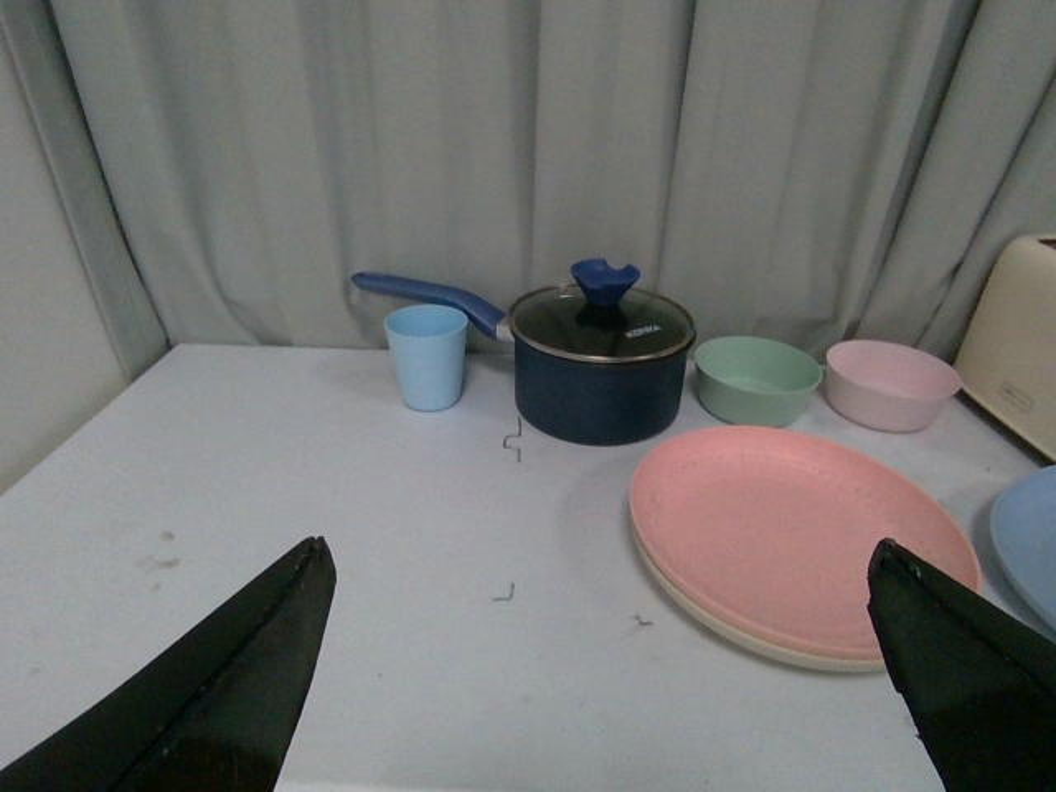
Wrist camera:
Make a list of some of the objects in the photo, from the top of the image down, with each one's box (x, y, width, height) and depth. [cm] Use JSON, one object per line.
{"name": "beige toaster", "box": [954, 234, 102, 225], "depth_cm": 60.7}
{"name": "dark blue saucepan", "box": [351, 259, 344, 187], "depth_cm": 52.7}
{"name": "light blue cup", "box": [384, 304, 83, 107], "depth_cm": 57.6}
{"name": "green bowl", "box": [695, 337, 128, 90], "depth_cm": 67.7}
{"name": "pink bowl", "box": [825, 340, 135, 92], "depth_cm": 66.9}
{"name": "pink plate", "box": [630, 426, 352, 246], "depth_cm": 47.0}
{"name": "blue plate", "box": [990, 465, 66, 165], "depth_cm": 49.2}

